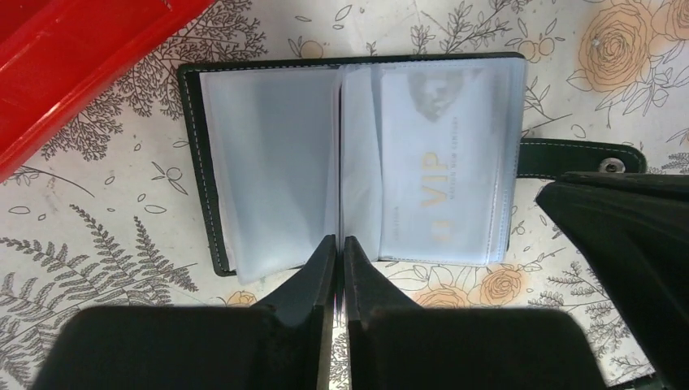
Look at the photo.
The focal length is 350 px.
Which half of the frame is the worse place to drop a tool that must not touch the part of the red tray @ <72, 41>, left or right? Left
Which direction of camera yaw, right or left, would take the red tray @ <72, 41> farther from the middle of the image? Right
